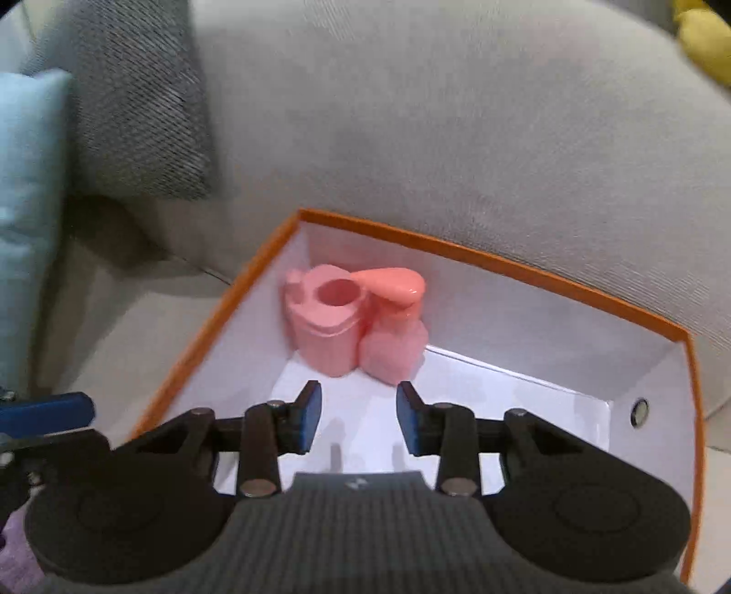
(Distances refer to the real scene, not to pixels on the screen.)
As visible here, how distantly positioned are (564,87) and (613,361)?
0.184m

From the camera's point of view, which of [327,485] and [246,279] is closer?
[327,485]

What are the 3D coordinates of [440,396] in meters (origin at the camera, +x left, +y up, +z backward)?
(-0.063, -0.064, -0.258)

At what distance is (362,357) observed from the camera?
259 mm

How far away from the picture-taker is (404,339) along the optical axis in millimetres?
229

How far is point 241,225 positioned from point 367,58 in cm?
17.7

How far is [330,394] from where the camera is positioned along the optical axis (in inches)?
10.40

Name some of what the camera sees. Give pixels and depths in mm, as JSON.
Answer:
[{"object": "orange box", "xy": [539, 272], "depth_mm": 182}, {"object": "pink cup", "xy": [327, 320], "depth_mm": 223}, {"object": "pink pump bottle", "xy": [393, 329], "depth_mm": 224}]

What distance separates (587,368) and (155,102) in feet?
1.220

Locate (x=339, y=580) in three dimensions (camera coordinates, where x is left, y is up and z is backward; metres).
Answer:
(0.003, -0.037, -0.038)

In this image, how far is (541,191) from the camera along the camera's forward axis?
6.71 inches

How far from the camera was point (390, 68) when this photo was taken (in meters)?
0.164

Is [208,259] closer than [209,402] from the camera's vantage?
No

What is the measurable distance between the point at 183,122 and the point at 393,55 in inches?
6.04

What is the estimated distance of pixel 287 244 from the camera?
221 mm

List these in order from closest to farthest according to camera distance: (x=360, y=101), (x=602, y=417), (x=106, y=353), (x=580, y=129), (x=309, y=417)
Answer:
1. (x=309, y=417)
2. (x=580, y=129)
3. (x=360, y=101)
4. (x=602, y=417)
5. (x=106, y=353)

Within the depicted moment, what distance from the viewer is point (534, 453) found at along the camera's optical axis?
0.066 metres

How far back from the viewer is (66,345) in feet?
1.009
